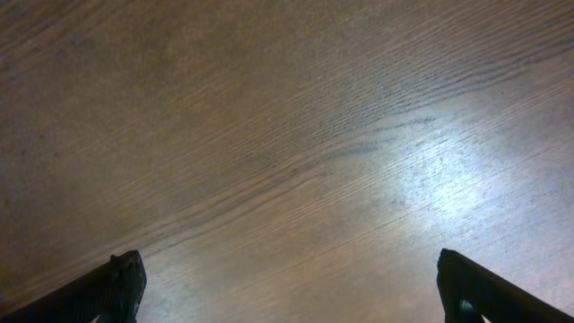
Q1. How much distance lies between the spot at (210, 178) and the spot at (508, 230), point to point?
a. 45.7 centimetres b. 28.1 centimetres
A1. b

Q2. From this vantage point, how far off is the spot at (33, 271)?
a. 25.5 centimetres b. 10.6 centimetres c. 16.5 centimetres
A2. a

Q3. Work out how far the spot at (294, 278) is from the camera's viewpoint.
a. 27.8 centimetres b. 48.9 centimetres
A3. a

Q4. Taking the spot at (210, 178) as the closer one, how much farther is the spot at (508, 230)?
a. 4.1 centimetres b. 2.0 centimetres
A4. a

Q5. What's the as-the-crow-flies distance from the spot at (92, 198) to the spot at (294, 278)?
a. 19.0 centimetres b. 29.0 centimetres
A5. a

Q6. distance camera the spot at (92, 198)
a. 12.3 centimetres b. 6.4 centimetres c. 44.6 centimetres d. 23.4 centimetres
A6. d

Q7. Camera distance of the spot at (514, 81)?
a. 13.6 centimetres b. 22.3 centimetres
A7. b

